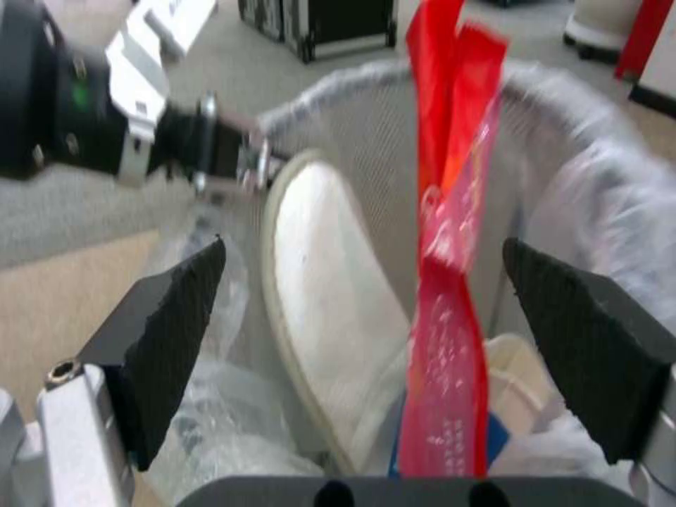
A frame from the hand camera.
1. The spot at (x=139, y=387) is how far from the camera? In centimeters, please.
Looks like 7.0 cm.
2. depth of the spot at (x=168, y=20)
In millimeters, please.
It's 162 mm away.
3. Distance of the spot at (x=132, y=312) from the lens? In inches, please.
Roughly 3.1 in.
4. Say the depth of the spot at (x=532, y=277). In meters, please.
Its depth is about 0.109 m.
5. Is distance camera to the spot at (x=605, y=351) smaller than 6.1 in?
Yes.
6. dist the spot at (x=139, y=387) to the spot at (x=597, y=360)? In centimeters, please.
10.5 cm
